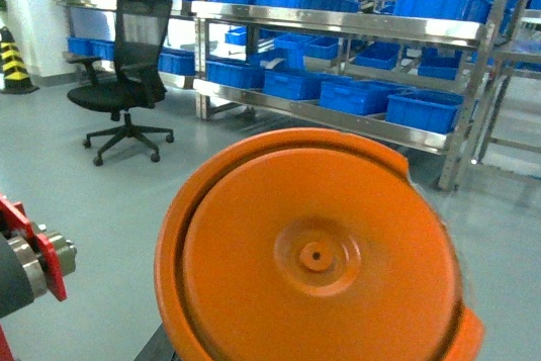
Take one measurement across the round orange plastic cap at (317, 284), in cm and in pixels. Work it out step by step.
Real size ≈ 4.9 cm
Endpoints: (170, 339), (449, 237)
Apparent size = √((449 − 170)² + (339 − 237)²) = 297 px
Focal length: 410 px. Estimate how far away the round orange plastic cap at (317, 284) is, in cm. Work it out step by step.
Depth = focal length × real size ÷ apparent size = 410 × 4.9 ÷ 297 = 6.8 cm
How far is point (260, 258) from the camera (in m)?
0.066
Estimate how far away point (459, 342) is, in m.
0.065
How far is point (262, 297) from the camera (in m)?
0.066
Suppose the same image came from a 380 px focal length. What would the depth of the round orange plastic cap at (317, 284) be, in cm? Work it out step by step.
Depth = focal length × real size ÷ apparent size = 380 × 4.9 ÷ 297 = 6.3 cm
